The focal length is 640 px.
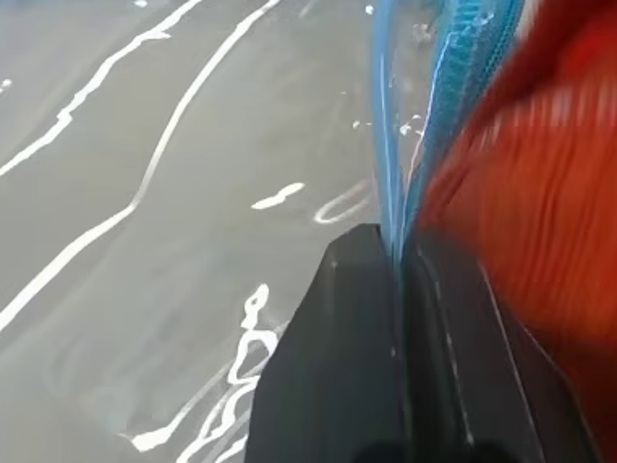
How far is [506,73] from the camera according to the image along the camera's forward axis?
9.3cm

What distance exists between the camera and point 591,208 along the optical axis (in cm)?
7.2

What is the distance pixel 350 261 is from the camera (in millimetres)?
77

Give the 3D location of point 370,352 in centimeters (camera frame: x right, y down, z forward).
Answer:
(0.6, 1.2, 6.5)

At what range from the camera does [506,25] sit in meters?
0.11

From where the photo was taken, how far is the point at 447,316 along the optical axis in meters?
0.07

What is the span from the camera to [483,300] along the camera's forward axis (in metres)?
0.07

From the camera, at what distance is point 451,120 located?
0.10 m

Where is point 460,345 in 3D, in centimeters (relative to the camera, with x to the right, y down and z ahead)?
(1.6, 1.2, 6.6)

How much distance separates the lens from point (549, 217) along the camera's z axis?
2.99 inches

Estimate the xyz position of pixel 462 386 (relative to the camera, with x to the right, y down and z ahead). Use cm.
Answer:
(1.5, 1.5, 6.2)

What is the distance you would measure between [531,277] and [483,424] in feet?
0.08

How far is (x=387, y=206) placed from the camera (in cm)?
9.8
